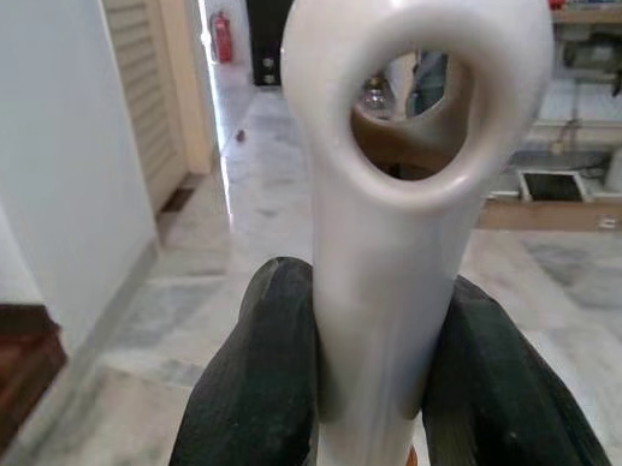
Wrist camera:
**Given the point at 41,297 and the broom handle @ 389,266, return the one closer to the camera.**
The broom handle @ 389,266 is closer.

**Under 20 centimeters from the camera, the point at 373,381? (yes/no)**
yes

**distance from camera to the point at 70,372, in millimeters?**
Around 1102 millimeters.

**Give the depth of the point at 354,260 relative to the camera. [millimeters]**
It's 65 millimeters away.

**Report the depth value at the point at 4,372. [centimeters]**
That's 94.3 centimeters.

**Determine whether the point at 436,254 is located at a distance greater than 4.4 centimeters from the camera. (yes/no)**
yes

